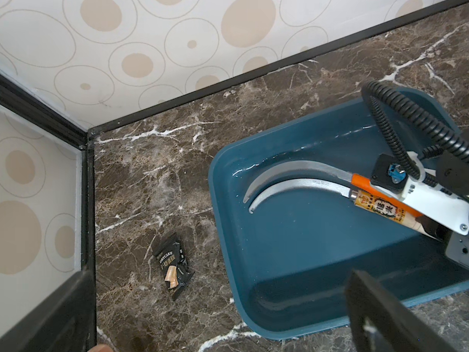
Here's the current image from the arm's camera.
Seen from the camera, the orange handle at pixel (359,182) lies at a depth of 37.1 centimeters.
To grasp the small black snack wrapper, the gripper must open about 4.3 centimeters.
